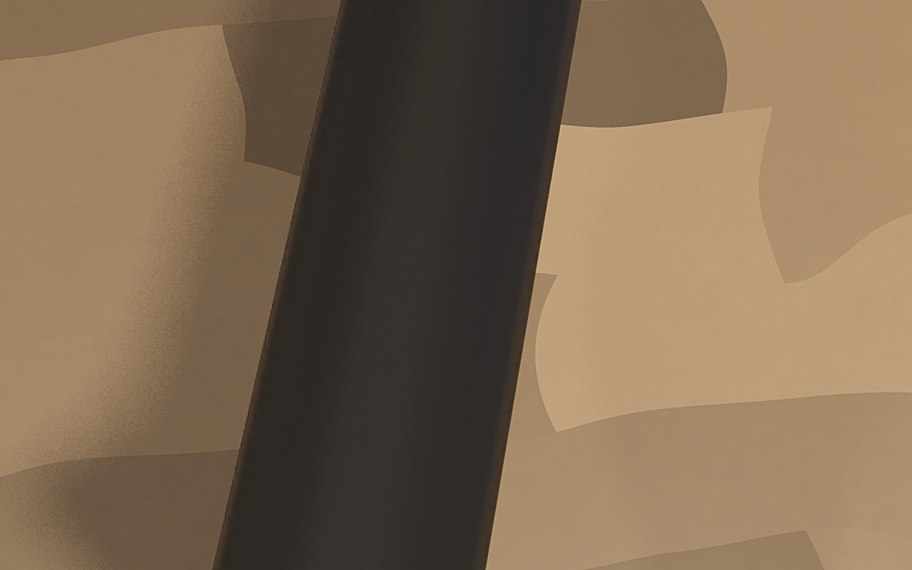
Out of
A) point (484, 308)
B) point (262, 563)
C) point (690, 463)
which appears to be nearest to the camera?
point (262, 563)

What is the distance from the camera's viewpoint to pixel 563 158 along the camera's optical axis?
2.273 feet

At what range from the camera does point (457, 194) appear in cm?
42.3

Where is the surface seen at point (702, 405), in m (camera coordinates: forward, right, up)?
(0.683, 0.061, -0.030)

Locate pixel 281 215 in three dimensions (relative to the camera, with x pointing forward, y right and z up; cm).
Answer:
(69.0, -4.4, 1.7)

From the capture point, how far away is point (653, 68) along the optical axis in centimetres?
69.7

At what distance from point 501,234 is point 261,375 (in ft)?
0.141

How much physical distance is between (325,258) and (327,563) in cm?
5.3

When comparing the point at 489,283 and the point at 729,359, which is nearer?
the point at 489,283

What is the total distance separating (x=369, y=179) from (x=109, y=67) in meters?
0.284

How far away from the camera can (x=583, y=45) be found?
0.698 metres

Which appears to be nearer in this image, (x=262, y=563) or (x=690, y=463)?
(x=262, y=563)

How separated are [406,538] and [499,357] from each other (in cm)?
3.8

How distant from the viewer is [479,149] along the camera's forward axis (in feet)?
1.408

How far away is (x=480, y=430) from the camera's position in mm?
411

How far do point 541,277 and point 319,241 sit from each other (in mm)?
269

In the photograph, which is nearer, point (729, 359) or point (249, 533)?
point (249, 533)

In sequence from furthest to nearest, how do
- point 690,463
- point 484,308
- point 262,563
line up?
point 690,463, point 484,308, point 262,563

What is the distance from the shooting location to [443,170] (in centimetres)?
42.5

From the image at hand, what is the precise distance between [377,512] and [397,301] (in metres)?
0.035

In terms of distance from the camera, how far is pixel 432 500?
1.308 ft

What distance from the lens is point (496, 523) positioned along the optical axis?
0.678 metres

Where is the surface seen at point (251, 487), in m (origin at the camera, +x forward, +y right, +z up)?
(0.403, -0.030, -0.030)
